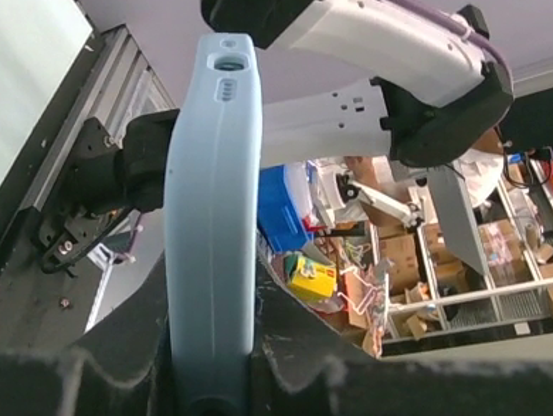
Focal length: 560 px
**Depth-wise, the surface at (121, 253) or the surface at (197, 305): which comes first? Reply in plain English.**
Of the surface at (121, 253) and the surface at (197, 305), the camera is closer to the surface at (197, 305).

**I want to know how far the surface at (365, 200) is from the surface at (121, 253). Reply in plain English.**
The real-world distance between the surface at (365, 200) and the surface at (121, 253) is approximately 111.0 cm.

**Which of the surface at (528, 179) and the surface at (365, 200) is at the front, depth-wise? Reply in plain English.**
Between the surface at (528, 179) and the surface at (365, 200), the one more in the foreground is the surface at (365, 200).

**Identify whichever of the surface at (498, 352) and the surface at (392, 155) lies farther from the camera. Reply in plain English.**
Given the surface at (498, 352) and the surface at (392, 155), the farther one from the lens is the surface at (392, 155).

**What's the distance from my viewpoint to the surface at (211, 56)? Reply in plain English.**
The range from the camera to the surface at (211, 56) is 10.0 cm.

